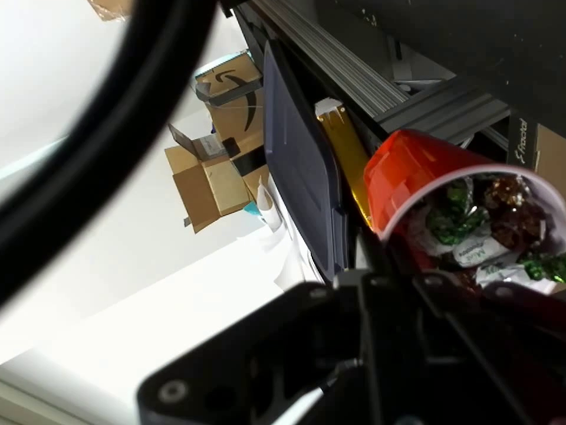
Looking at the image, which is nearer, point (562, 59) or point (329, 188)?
point (562, 59)

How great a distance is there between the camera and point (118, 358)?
6.668 feet

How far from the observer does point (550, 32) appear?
0.974 ft

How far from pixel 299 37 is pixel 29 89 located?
1.119m

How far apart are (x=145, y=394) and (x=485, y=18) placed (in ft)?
1.264

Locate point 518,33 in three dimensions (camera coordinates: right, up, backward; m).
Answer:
(0.181, 0.137, -0.327)

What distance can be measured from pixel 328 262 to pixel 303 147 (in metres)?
0.182

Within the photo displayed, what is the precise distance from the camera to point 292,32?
0.745 metres

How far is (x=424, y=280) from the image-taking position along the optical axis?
12.7 cm

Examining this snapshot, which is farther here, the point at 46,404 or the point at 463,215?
the point at 46,404

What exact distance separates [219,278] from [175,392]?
1.885 metres

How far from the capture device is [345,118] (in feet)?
1.838

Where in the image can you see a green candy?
[565, 265]

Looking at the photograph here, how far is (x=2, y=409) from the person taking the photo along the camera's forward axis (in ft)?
6.896

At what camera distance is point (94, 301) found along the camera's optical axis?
181.2 cm

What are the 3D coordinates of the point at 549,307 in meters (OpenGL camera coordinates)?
(0.070, -0.025, -0.110)

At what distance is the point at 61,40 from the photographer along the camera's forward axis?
4.570 feet

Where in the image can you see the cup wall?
(405, 172)

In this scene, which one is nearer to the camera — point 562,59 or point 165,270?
point 562,59
